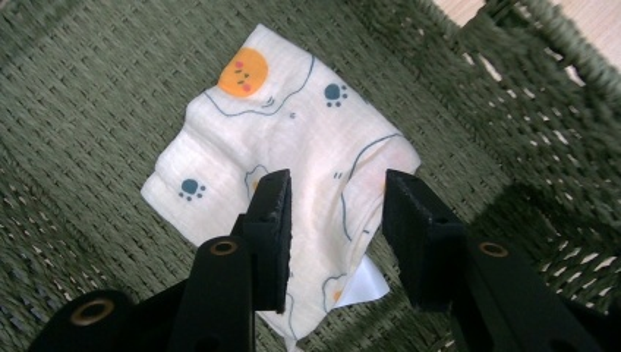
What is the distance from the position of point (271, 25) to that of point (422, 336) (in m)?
0.239

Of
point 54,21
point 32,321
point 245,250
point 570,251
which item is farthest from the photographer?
point 54,21

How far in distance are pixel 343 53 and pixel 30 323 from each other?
236mm

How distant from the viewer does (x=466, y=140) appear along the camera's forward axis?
21.5cm

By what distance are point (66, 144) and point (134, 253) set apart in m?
0.092

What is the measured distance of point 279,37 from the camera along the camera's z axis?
0.210 m

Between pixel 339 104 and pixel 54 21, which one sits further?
pixel 54 21

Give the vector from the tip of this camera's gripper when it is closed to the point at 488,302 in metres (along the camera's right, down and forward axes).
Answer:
(0.022, 0.015, -0.057)

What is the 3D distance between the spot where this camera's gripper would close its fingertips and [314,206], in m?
0.088

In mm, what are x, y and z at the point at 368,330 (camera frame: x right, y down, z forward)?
(40, 107, 221)

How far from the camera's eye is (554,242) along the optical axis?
212 mm

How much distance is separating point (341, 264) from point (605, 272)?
140 millimetres

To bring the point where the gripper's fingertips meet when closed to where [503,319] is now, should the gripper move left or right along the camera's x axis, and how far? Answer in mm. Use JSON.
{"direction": "right", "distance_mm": 21}

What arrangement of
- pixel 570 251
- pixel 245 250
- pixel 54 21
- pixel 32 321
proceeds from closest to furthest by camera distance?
pixel 245 250, pixel 32 321, pixel 570 251, pixel 54 21

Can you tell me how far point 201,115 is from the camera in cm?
19.4

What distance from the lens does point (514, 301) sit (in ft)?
0.178

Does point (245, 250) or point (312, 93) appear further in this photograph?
point (312, 93)

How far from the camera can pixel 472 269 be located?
6.5 cm

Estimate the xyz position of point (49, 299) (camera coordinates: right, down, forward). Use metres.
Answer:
(-0.147, 0.069, 0.177)

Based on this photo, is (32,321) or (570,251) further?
(570,251)

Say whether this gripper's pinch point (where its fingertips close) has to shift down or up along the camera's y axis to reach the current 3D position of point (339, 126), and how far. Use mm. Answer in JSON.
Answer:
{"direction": "up", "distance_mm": 39}

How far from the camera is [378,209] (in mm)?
196

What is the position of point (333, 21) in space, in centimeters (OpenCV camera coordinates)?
(1.5, -10.6, 21.7)

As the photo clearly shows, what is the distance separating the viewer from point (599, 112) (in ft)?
0.368

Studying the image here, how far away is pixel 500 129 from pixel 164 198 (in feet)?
0.695

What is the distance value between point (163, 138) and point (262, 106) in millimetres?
80

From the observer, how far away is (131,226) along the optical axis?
0.225 metres
